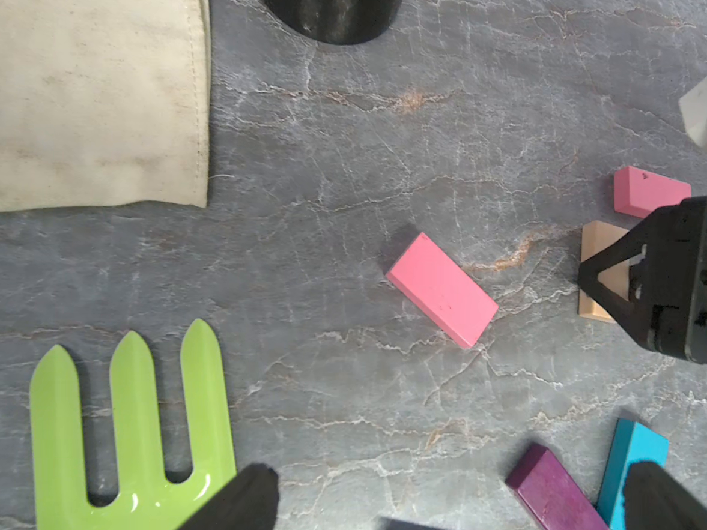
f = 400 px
The 3D distance between the dark purple brick at pixel (557, 503) and the spot at (666, 261) comes to 5.5 inches.
The depth of the dark purple brick at pixel (557, 503) minus the depth of the spot at (666, 261) comes out to 2.3 inches.
The range from the camera to the spot at (579, 363) is 9.3 inches.
The Euclidean distance from the spot at (212, 309) to the spot at (579, 363) measures 8.4 inches.
Of the spot at (292, 38) and the spot at (230, 377), nearest the camera position is the spot at (230, 377).
The photo places the spot at (212, 309) at a depth of 8.4 inches.
The range from the camera to the spot at (247, 7) is 9.5 inches.
